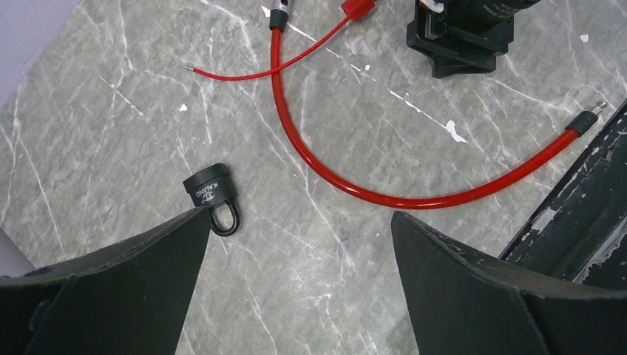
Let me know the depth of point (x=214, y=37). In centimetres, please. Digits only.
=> 45.3
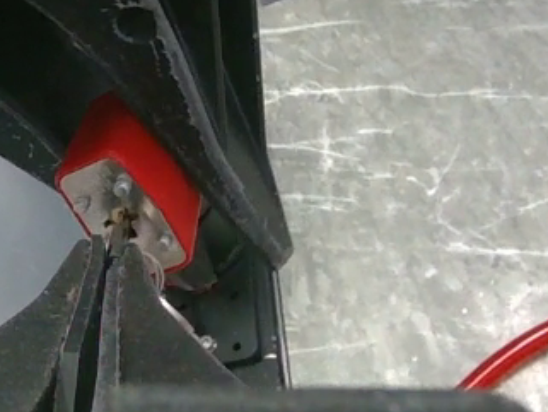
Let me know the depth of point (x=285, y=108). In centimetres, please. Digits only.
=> 64.7
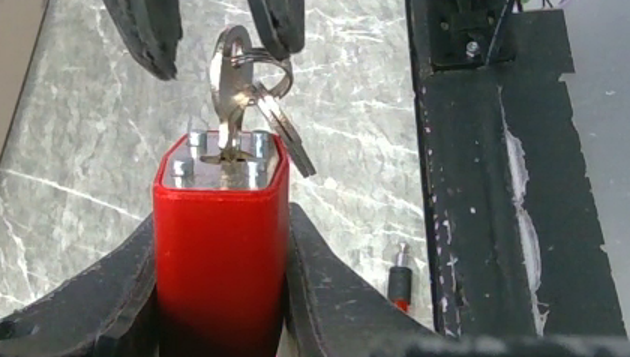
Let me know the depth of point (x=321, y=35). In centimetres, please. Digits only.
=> 60.3
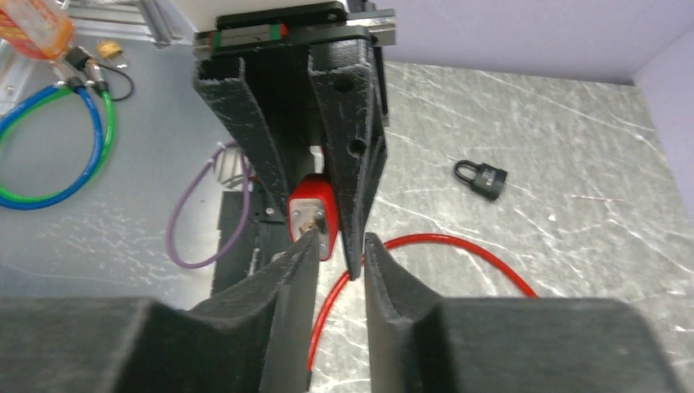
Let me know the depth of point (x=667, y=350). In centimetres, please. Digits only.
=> 55.1
